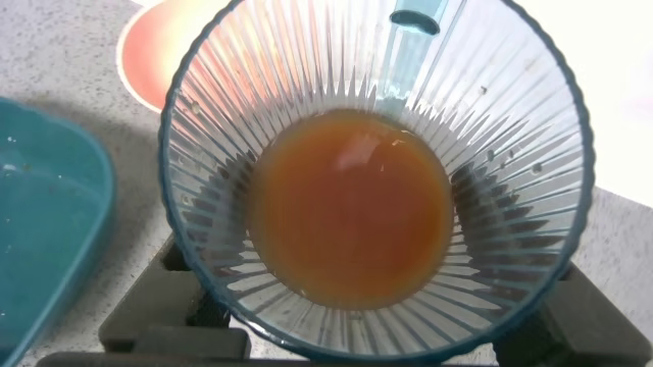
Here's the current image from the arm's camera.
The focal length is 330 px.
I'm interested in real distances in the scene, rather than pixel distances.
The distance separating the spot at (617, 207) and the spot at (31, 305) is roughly 24.3 inches.
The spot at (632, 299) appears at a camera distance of 14.1 inches.
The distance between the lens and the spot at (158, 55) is 12.8 inches.
